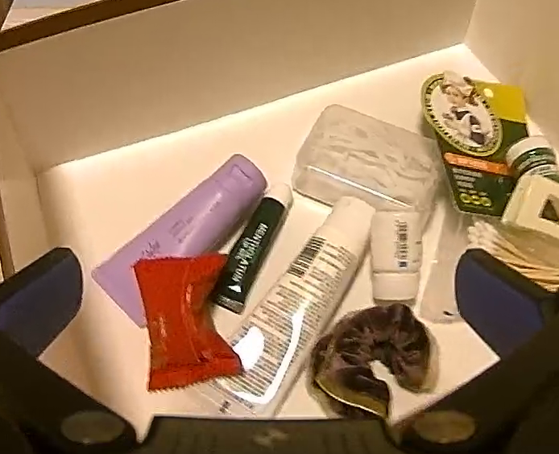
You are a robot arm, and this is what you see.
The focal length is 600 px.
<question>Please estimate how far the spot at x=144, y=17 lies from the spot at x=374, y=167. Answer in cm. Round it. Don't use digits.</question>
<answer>sixteen centimetres</answer>
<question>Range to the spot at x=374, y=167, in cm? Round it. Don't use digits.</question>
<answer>thirty-five centimetres</answer>
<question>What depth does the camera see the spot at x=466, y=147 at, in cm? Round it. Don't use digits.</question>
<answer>thirty-six centimetres</answer>
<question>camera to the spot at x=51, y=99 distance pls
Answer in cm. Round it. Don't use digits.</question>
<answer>thirty-three centimetres</answer>
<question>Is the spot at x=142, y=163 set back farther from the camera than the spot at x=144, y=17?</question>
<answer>yes</answer>
